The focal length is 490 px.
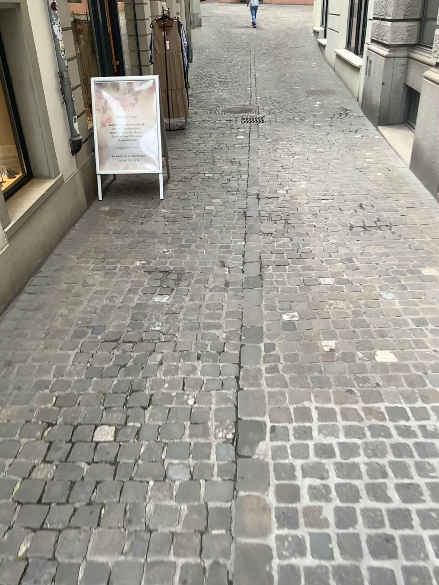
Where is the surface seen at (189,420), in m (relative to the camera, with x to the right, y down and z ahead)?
(-0.12, 0.58, 2.11)

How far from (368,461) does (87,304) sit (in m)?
1.89

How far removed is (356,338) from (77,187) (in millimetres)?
3061

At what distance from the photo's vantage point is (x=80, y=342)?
8.69ft

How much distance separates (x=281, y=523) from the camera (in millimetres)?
1663

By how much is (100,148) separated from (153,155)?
0.55 m

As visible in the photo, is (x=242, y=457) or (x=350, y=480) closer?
(x=350, y=480)

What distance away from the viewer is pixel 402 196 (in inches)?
183

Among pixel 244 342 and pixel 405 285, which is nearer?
pixel 244 342

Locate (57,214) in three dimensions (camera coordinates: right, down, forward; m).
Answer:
(-1.28, -0.57, 3.85)

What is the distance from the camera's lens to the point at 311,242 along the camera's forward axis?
3.75 m

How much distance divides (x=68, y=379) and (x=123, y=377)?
27 centimetres

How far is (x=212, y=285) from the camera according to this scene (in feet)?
10.5

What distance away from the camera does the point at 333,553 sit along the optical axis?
156 centimetres

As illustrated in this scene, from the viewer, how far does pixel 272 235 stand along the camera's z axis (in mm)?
3893

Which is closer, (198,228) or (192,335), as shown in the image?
(192,335)

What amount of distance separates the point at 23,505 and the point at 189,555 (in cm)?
65

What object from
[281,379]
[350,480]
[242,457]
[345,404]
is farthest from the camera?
[281,379]

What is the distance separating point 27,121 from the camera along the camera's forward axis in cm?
373

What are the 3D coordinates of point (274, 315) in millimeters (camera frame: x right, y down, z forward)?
(327, 171, 2852)

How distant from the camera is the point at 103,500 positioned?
1.77 meters

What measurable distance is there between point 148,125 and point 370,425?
3.81 metres

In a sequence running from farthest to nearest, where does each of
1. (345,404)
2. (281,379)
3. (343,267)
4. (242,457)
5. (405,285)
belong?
1. (343,267)
2. (405,285)
3. (281,379)
4. (345,404)
5. (242,457)
